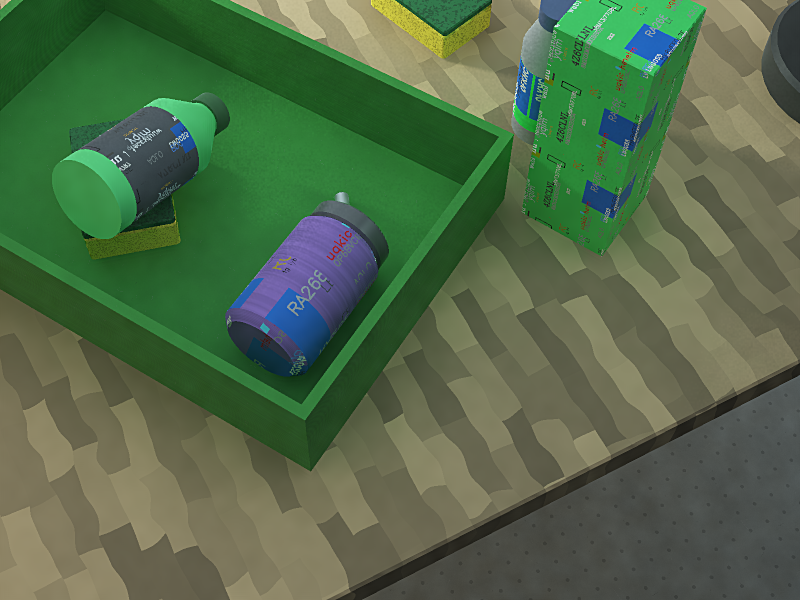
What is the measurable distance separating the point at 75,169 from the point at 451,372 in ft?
0.924

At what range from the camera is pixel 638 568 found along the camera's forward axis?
1.398 meters

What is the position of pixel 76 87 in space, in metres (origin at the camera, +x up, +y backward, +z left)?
(0.168, -0.935, 0.255)

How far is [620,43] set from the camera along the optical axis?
71.2 centimetres

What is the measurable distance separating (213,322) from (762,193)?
0.420 meters

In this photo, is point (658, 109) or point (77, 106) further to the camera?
point (77, 106)

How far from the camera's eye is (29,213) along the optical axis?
2.853 feet

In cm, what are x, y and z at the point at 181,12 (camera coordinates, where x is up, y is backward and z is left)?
(22.4, -92.1, 17.0)

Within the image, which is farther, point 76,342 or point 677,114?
point 677,114

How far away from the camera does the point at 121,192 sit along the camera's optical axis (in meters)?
0.759

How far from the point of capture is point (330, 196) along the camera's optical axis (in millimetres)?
882

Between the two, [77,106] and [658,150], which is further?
[77,106]

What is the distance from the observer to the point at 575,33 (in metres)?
0.716

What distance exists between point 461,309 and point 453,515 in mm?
154

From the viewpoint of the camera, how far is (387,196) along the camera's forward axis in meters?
0.883

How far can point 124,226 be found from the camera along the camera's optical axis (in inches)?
30.54

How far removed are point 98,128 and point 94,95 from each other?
2.80 inches
